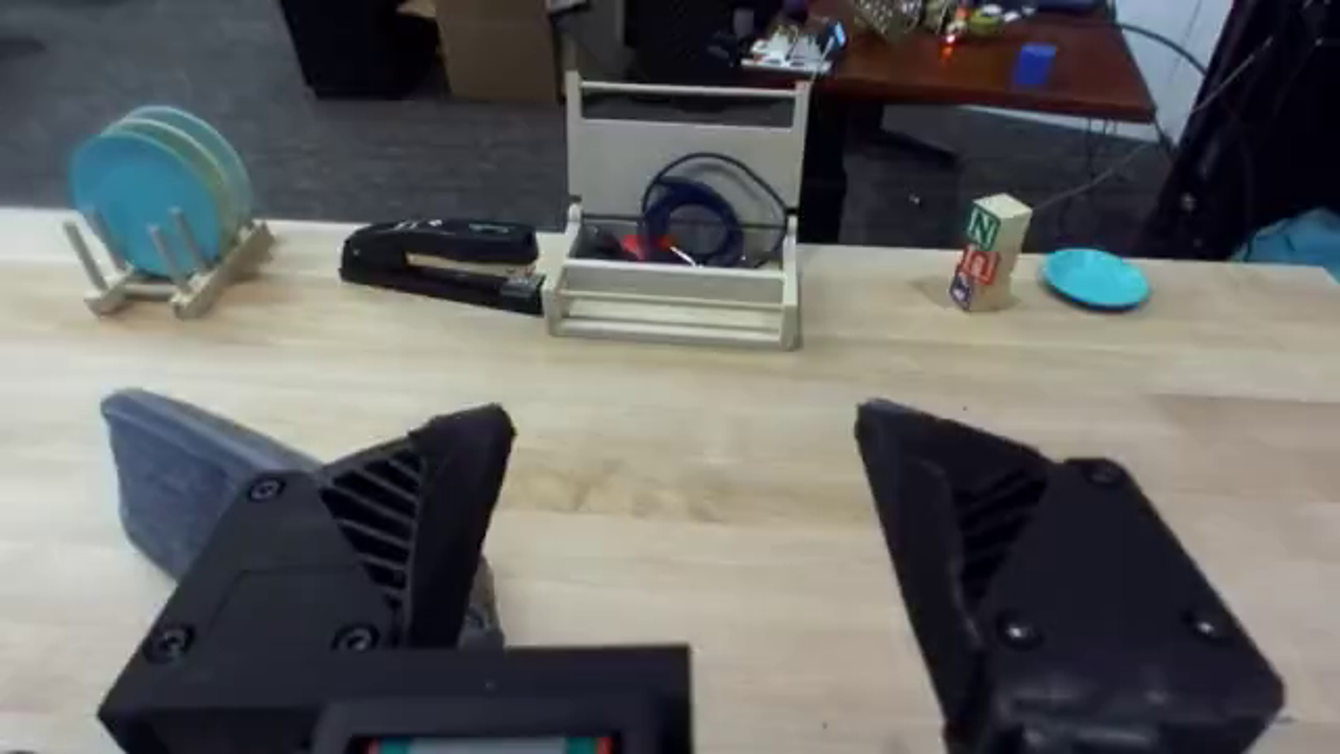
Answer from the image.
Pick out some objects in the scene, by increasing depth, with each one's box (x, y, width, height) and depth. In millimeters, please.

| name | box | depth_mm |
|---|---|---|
| wooden letter block | [948, 195, 84, 117] | 541 |
| round plate | [105, 117, 136, 132] | 578 |
| round plate | [69, 132, 153, 144] | 579 |
| black stapler | [339, 220, 205, 96] | 593 |
| dark blue cable | [641, 153, 146, 113] | 602 |
| white open box | [542, 71, 266, 279] | 604 |
| round plate | [126, 105, 129, 115] | 611 |
| small blue plate | [1043, 247, 109, 63] | 624 |
| cardboard box | [436, 0, 123, 105] | 3109 |

